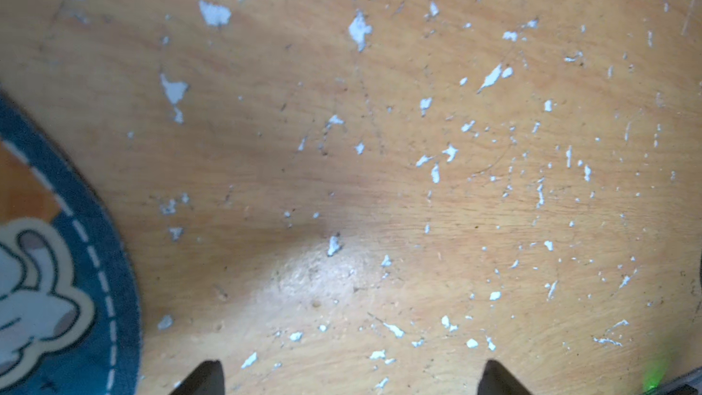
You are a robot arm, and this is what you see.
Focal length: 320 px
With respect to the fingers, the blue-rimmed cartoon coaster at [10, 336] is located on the left.
